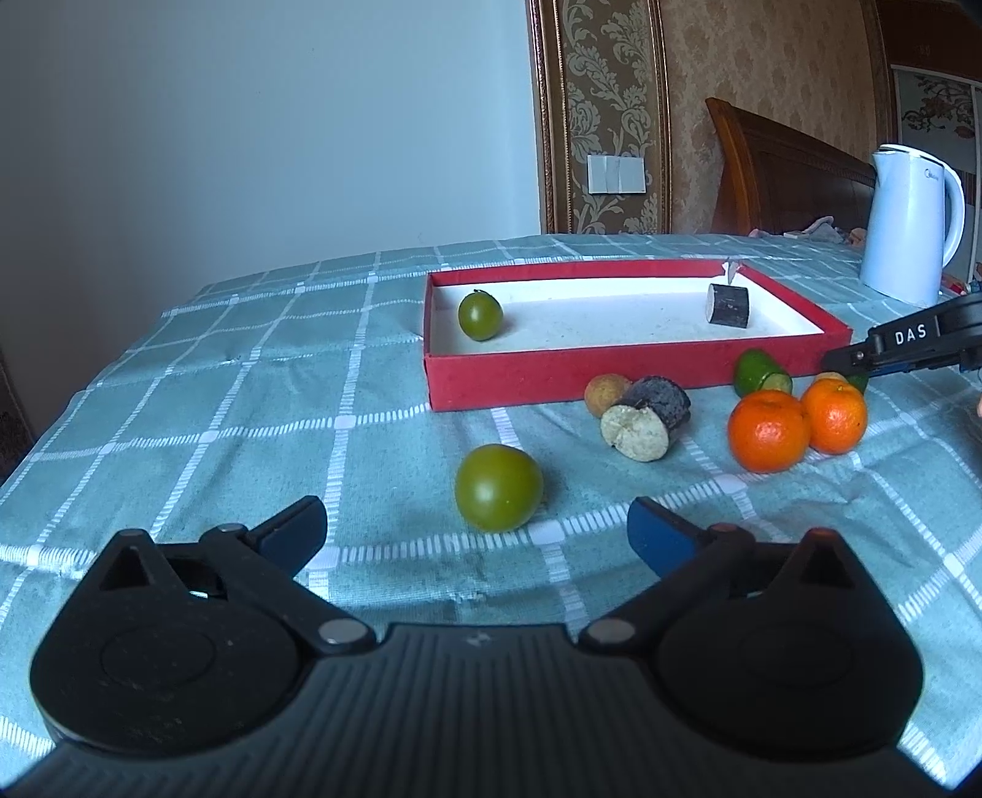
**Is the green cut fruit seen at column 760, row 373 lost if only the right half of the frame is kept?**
no

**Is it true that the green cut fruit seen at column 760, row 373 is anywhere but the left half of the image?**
yes

